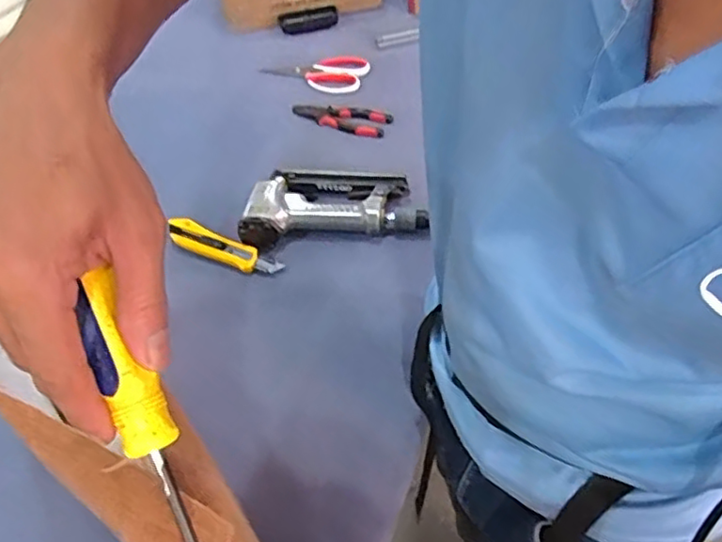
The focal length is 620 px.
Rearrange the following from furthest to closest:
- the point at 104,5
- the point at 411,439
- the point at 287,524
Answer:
the point at 411,439 → the point at 287,524 → the point at 104,5

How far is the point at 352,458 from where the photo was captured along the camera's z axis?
1.842ft

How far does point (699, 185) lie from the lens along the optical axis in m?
0.212

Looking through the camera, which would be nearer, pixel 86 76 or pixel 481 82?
pixel 86 76

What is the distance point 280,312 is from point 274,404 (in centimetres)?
12.4

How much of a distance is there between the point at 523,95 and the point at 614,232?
0.074 metres

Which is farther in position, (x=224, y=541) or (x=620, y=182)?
(x=224, y=541)

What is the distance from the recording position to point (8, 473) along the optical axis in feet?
2.007

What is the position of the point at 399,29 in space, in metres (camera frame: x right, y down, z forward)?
(0.069, -0.428, 1.110)

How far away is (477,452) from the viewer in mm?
488

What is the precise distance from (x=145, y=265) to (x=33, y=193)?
0.049 m

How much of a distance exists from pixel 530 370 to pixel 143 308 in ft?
0.687

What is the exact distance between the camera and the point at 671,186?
220 millimetres

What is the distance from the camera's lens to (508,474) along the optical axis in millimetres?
464

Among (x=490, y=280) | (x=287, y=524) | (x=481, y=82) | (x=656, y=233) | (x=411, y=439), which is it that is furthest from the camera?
(x=411, y=439)

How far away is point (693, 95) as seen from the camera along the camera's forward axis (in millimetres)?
181

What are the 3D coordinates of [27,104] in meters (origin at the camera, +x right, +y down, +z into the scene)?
(-0.131, -0.065, 0.249)

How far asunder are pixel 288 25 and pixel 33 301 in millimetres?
1026

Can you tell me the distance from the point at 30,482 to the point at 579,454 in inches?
20.22

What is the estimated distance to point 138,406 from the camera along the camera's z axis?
26.8 cm

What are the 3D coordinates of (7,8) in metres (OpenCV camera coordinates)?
(-0.918, -0.679, 1.650)

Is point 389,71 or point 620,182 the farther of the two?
point 389,71

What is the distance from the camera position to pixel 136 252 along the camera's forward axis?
0.849 ft
